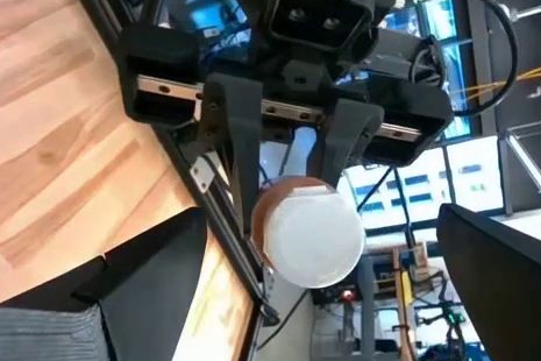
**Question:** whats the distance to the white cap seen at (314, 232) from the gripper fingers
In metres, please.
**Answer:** approximately 0.010 metres

